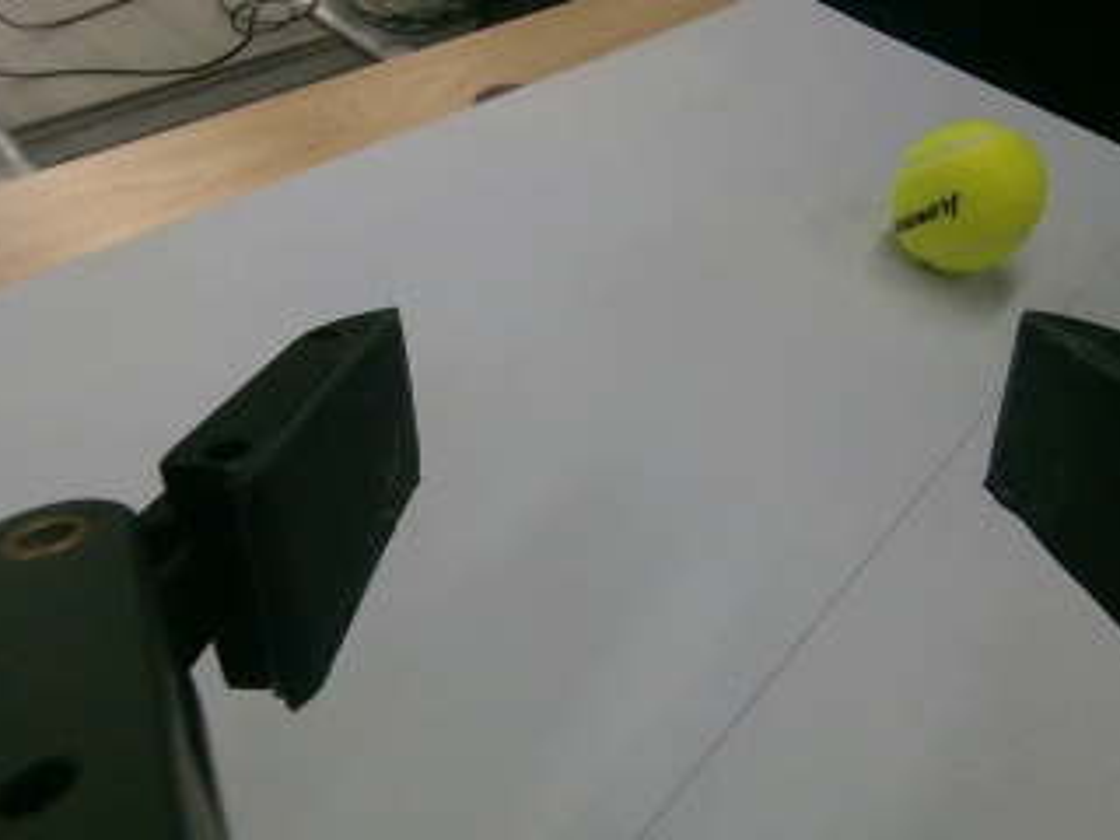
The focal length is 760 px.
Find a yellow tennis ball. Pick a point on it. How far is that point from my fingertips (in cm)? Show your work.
Where the fingertips would meet: pixel (690, 387), depth ≈ 10.8 cm
Yellow tennis ball: pixel (967, 197), depth ≈ 32.0 cm
Forward = object depth - fingertip depth = 32.0 - 10.8 = 21.2 cm
Right of the fingertips ≈ 12.6 cm
Down from the fingertips ≈ -8.9 cm
Straight-line distance = sqrt(forward^2 + right^2 + down^2) = sqrt(21.2^2 + 12.6^2 + (-8.9)^2) = 26.2 cm
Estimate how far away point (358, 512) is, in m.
0.088
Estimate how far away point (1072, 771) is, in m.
0.217
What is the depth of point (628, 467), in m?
0.265
